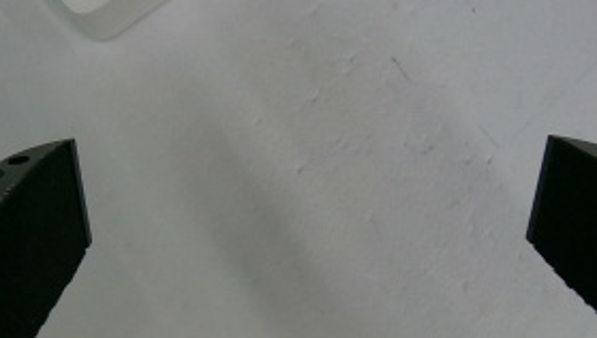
Operator: Range to pixel column 133, row 336? (in cm)
Robot: 19.3
Operator: Seen from the camera, which is farther off, pixel column 497, row 67 or pixel column 127, row 259?
Robot: pixel column 497, row 67
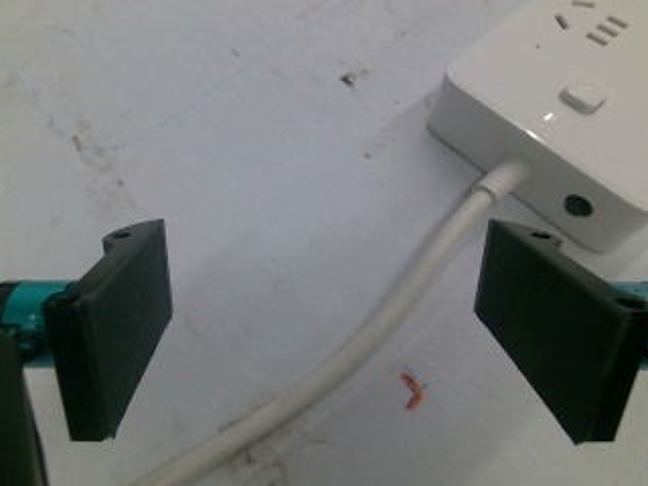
Operator: Range to pixel column 426, row 122? (in cm)
Robot: 19.2
